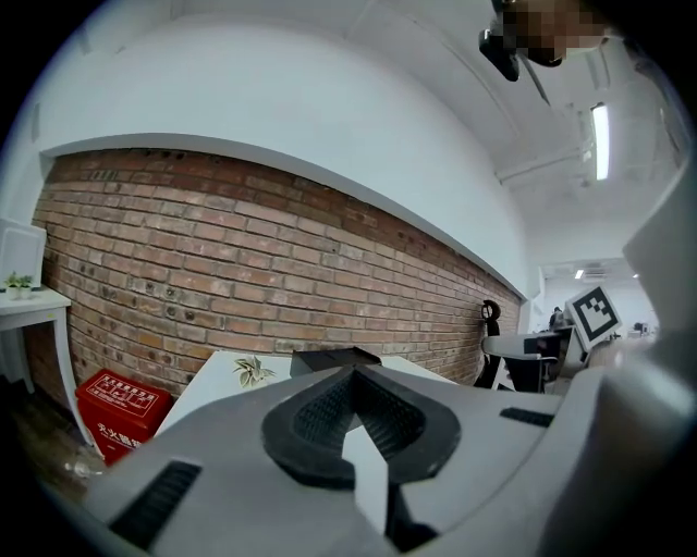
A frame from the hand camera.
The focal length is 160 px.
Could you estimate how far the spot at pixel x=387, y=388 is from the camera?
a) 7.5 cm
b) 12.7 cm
a
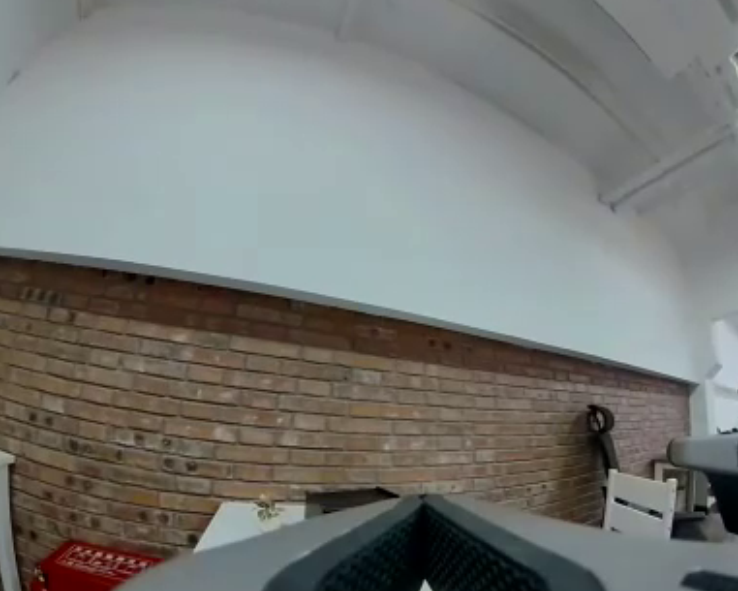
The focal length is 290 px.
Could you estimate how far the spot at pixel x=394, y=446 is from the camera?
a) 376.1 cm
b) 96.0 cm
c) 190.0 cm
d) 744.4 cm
b
